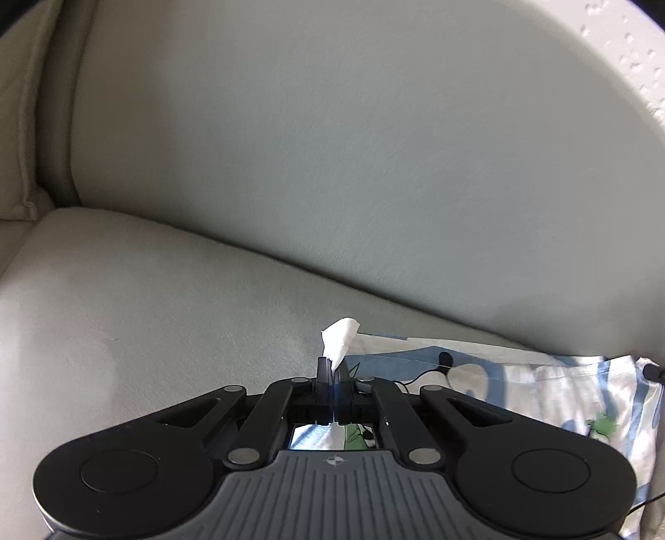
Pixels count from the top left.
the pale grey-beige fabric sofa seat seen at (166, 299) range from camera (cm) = 18.1
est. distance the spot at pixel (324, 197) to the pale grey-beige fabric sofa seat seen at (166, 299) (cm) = 12.4
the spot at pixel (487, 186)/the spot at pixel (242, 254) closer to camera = spot at pixel (487, 186)
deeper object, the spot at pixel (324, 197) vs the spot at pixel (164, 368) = spot at pixel (324, 197)
